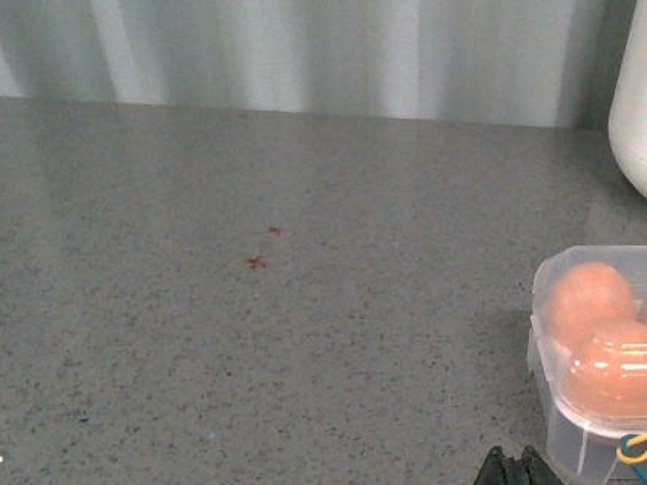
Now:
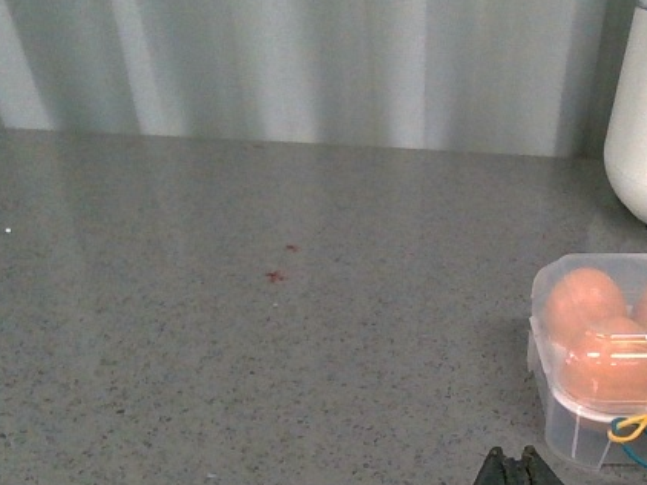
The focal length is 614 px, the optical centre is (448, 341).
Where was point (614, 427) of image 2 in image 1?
[623, 445]
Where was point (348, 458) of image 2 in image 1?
[332, 473]
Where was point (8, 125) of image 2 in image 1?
out of view
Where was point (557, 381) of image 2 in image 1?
[561, 391]
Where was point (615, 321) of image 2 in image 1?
[625, 326]
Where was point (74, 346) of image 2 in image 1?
[36, 343]
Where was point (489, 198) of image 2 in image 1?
[486, 173]
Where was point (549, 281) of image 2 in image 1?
[553, 275]
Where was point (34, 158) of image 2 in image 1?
[2, 129]
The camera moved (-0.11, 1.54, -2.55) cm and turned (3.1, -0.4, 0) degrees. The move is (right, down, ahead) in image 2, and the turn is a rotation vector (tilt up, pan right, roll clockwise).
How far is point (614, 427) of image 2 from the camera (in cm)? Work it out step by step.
Same point in image 1: (623, 445)
Lens distortion: small
With the camera's turn undone = (623, 445) rotated by (-3.1, 0.4, 0) degrees = (630, 480)
Disparity in y = 480 - 427 = 53 px
Pixels from centre = 480 - 341 = 139 px
Depth = (focal length * move down - pixels from centre * move ahead) / disparity = (614 * 1.54 - 139 * (-2.55)) / 53 = (945.56 - (-354.45)) / 53 = 1300.01 / 53 = 24.5 cm
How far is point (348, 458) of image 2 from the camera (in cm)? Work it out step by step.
Same point in image 1: (332, 473)
Lens distortion: small
With the camera's turn undone = (332, 473) rotated by (-3.1, 0.4, 0) degrees = (335, 508)
Disparity in y = 508 - 458 = 50 px
Pixels from centre = 508 - 341 = 167 px
Depth = (focal length * move down - pixels from centre * move ahead) / disparity = (614 * 1.54 - 167 * (-2.55)) / 50 = (945.56 - (-425.85)) / 50 = 1371.41 / 50 = 27.4 cm
